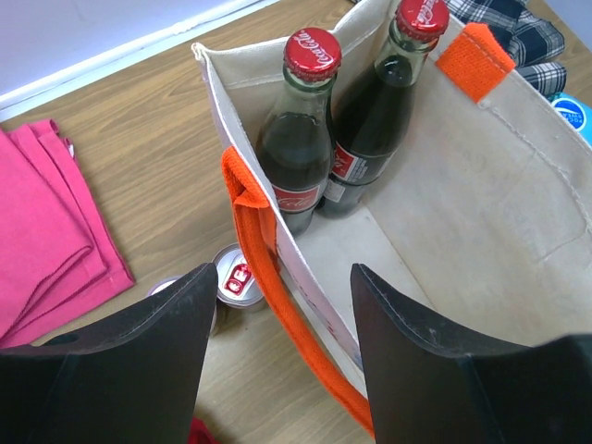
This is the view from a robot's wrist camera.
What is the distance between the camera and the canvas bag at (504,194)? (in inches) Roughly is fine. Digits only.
11
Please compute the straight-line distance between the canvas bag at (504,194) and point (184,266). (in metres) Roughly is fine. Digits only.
0.33
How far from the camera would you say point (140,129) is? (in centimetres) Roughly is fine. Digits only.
46
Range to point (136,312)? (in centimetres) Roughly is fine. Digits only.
9
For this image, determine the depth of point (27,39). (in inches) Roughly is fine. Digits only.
16
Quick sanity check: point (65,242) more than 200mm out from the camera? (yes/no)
yes
